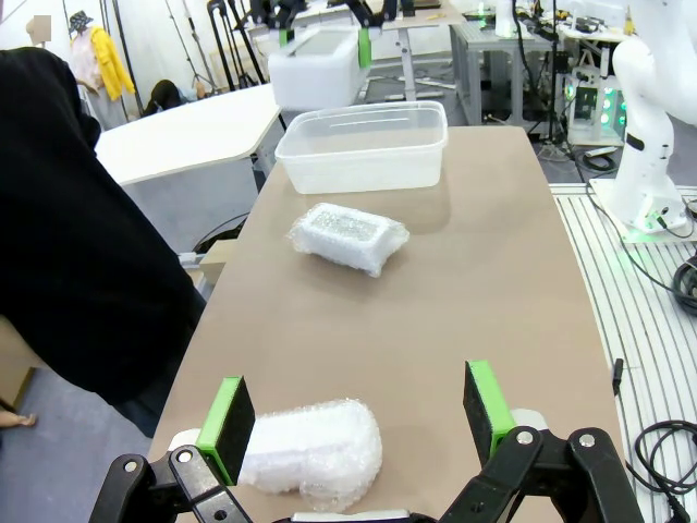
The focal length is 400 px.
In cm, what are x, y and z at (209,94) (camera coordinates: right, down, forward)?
(-165.8, -203.1, 412.6)

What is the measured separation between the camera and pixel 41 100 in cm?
37.9

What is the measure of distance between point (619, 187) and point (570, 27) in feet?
5.696

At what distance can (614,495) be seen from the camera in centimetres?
6.5

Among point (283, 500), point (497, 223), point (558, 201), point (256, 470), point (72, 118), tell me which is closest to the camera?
point (256, 470)

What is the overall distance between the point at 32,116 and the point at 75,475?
67.54 inches

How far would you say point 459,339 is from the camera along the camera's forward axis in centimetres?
50.2

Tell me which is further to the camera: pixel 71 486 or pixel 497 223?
pixel 71 486

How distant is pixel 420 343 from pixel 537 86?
259.4 cm

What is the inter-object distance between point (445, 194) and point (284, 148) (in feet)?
1.084

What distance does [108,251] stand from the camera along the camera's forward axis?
0.521 meters

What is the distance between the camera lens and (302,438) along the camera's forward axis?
0.359m

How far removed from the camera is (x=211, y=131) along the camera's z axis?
3.830 feet

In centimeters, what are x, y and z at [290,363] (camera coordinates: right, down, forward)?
(-8.2, 12.8, 51.9)

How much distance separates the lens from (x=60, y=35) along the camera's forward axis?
9.005ft

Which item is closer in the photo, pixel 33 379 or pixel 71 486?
pixel 71 486

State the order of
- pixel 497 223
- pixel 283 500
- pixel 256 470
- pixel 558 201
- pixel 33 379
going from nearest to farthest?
pixel 256 470 < pixel 283 500 < pixel 497 223 < pixel 558 201 < pixel 33 379

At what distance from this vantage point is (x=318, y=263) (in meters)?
0.646

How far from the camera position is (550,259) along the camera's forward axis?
0.565 metres

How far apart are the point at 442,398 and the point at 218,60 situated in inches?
178.53

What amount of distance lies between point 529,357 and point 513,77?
87.37 inches

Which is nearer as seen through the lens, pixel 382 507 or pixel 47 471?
pixel 382 507

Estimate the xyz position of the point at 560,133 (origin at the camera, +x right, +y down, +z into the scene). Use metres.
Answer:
(1.381, -0.889, 2.264)
